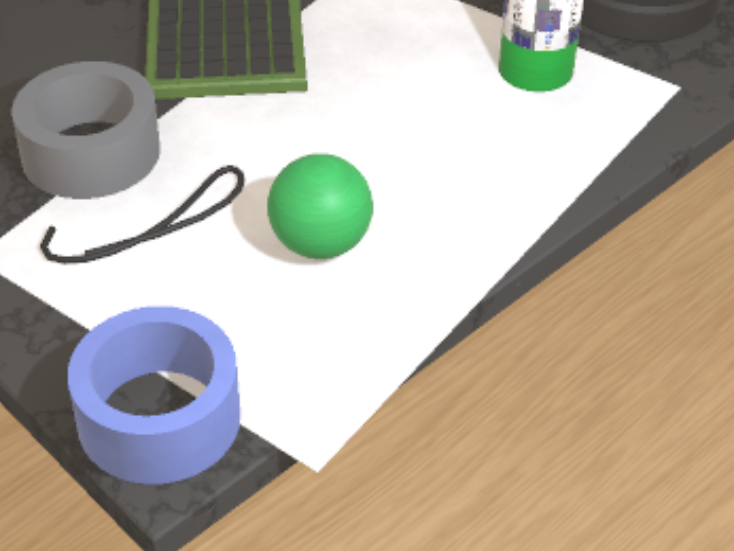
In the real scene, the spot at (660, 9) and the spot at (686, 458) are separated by sixty-eight centimetres, point to point.
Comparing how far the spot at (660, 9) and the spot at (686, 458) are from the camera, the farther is the spot at (686, 458).
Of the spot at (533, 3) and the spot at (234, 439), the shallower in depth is the spot at (234, 439).
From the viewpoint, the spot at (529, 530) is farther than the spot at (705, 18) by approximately forty-one centimetres.
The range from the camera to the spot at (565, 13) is one hundred seven centimetres.
